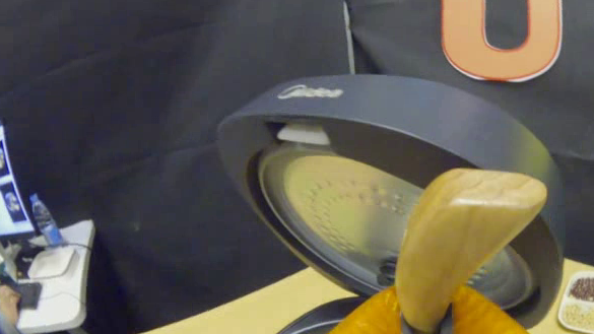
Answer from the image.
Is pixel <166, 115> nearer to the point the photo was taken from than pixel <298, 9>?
Nope
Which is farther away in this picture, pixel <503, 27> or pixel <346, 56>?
Pixel <346, 56>
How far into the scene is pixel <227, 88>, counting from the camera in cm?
Approx. 95.7 cm
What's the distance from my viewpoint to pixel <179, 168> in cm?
Approx. 112.2 cm
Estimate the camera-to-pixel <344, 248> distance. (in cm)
Approx. 24.9 cm
